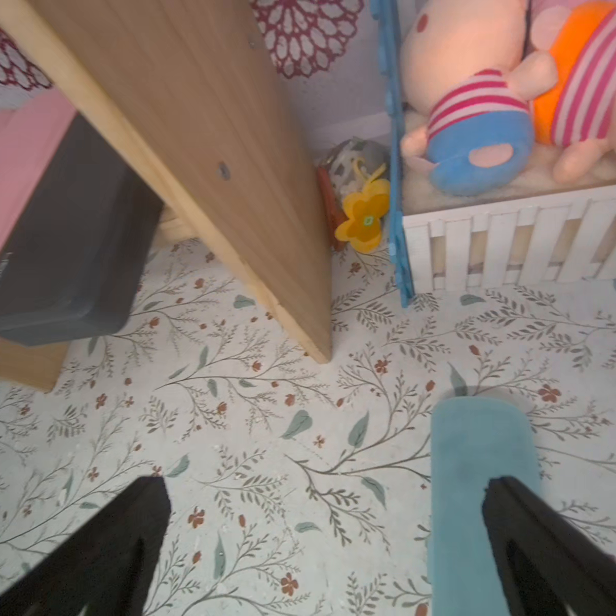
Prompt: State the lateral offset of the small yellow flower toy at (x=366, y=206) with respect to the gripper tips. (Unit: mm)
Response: right by 40 millimeters

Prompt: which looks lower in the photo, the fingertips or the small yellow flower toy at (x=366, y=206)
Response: the fingertips

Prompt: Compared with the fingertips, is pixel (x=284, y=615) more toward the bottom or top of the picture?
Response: bottom

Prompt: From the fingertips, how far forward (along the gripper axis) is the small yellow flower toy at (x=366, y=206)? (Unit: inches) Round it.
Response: approx. 12 inches

